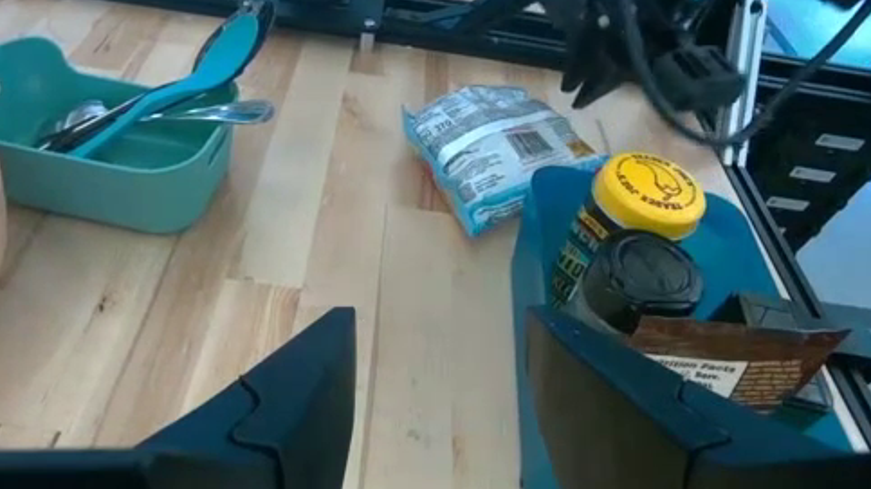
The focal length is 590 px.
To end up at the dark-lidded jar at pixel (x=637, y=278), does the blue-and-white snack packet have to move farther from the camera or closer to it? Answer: closer
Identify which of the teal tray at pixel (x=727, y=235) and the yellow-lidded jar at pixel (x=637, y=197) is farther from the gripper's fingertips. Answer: teal tray
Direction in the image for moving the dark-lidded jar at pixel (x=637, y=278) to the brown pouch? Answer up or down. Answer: down
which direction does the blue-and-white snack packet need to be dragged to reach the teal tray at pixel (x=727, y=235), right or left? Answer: right
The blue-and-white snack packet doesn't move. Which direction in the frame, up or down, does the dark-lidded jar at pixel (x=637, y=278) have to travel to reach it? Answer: up
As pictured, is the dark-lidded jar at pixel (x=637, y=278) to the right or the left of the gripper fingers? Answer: right
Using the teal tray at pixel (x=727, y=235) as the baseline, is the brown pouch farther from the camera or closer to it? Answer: closer
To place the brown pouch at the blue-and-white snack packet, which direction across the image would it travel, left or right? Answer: left
